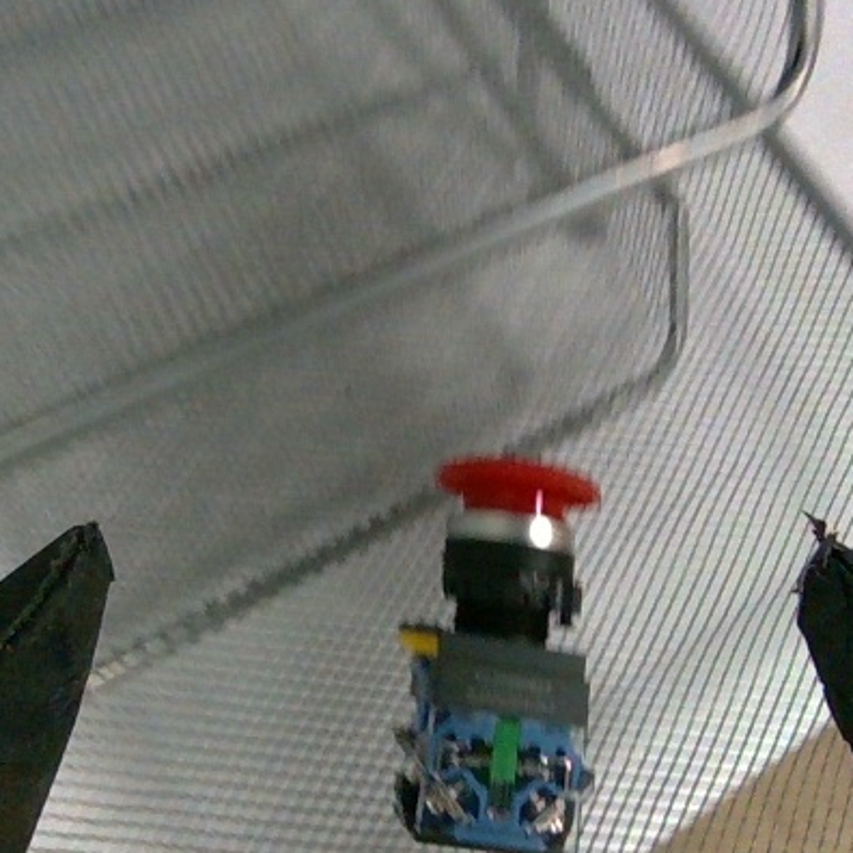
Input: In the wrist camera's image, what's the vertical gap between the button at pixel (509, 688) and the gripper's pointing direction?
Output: Down by 68 millimeters
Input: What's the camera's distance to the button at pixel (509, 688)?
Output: ~163 millimeters
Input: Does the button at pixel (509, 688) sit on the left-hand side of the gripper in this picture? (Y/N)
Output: N
